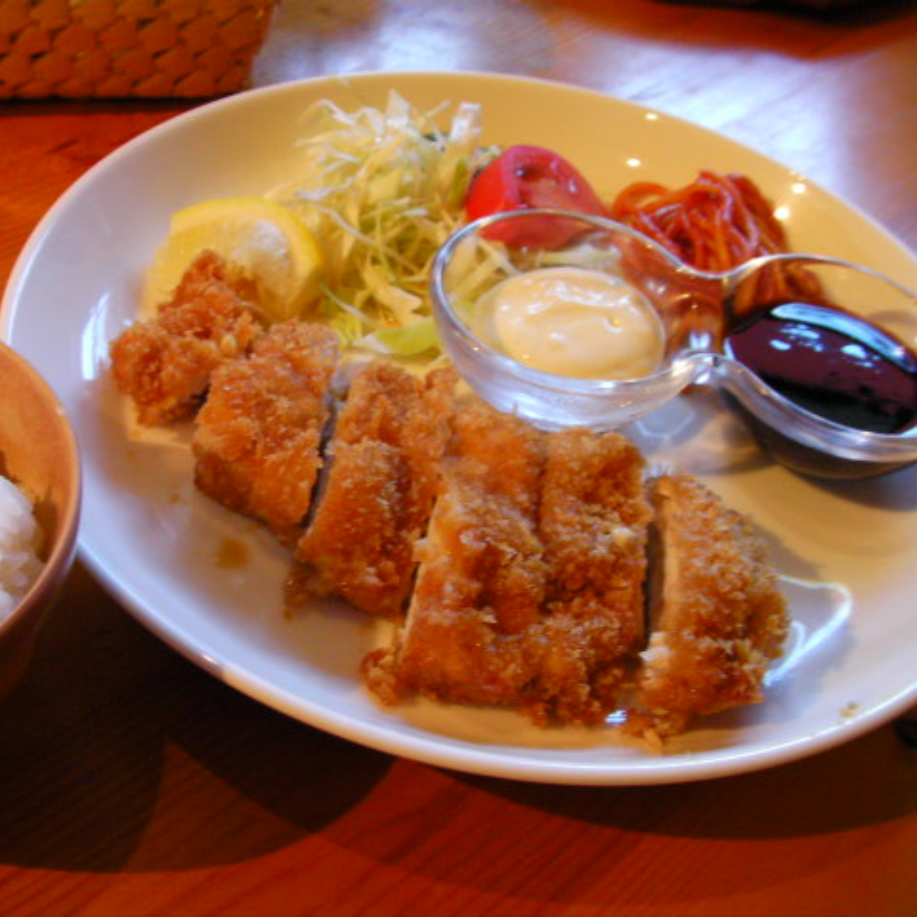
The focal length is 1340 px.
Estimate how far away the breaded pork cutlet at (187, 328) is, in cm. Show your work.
Edge pixels: (246, 280), (127, 400)
Physical size ≈ 4.6 cm
Size in the image = √((246 - 127)² + (400 - 280)²) = 169 px
Distance = focal length · physical size / size in the image = 1340 · 4.6 / 169 = 36.5 cm
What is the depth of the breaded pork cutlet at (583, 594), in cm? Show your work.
Edge pixels: (598, 433), (585, 725)
Physical size ≈ 6.9 cm
Size in the image = √((598 - 585)² + (725 - 433)²) = 292 px
Distance = focal length · physical size / size in the image = 1340 · 6.9 / 292 = 31.7 cm
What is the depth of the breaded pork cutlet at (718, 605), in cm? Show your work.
Edge pixels: (688, 476), (659, 737)
Physical size ≈ 6.1 cm
Size in the image = √((688 - 659)² + (737 - 476)²) = 263 px
Distance = focal length · physical size / size in the image = 1340 · 6.1 / 263 = 31.1 cm
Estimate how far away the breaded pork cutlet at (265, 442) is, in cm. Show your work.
Edge pixels: (314, 324), (277, 534)
Physical size ≈ 5.5 cm
Size in the image = √((314 - 277)² + (534 - 324)²) = 213 px
Distance = focal length · physical size / size in the image = 1340 · 5.5 / 213 = 34.6 cm
